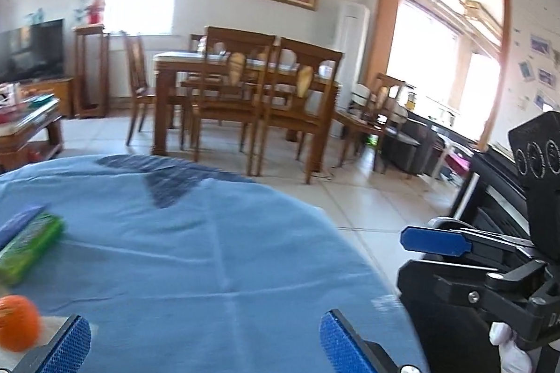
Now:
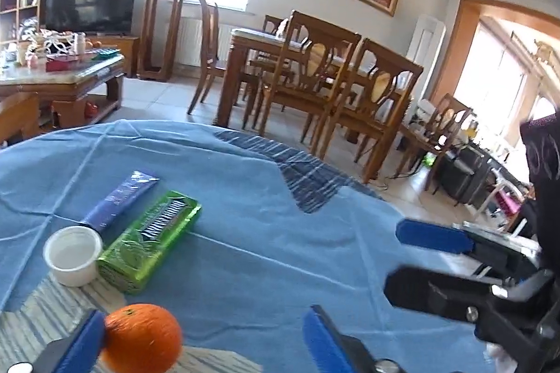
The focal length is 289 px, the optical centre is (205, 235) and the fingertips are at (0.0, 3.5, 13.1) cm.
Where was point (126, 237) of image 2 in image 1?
[9, 248]
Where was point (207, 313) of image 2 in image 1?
[59, 293]
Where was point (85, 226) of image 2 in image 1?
out of view
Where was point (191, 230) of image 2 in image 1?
[58, 238]
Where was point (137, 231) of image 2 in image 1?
[15, 243]
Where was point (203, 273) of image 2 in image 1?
[62, 266]
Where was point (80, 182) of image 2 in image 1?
out of view
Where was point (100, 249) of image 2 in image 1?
out of view
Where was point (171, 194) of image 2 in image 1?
[44, 214]
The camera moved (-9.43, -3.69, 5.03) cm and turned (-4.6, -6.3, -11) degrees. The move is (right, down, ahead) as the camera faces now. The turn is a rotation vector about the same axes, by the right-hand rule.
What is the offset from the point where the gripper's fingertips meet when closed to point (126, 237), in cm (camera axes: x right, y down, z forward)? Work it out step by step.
In image 1: (9, 248)
Lens distortion: too large to triangulate
Depth by eye ≈ 16.7 cm
Right of the camera = (x − centre x) × depth ÷ focal length = (126 − 205) × 16.7 ÷ 289 = -4.6 cm
Down from the camera = (y − centre y) × depth ÷ focal length = (237 − 235) × 16.7 ÷ 289 = 0.1 cm
Offset = (right, down, depth) − fingertips = (-4.6, 0.1, 16.7) − (0.0, 3.5, 13.1) = (-4.6, -3.4, 3.6) cm
Would the fingertips close on that exact spot? no
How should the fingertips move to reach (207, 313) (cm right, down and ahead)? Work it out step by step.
In image 1: (59, 293)
Lens distortion: too large to triangulate
Depth by eye ≈ 16.2 cm
Right of the camera = (x − centre x) × depth ÷ focal length = (207 − 205) × 16.2 ÷ 289 = 0.1 cm
Down from the camera = (y − centre y) × depth ÷ focal length = (313 − 235) × 16.2 ÷ 289 = 4.4 cm
Offset = (right, down, depth) − fingertips = (0.1, 4.4, 16.2) − (0.0, 3.5, 13.1) = (0.1, 0.9, 3.1) cm
Would the fingertips close on that exact spot? no
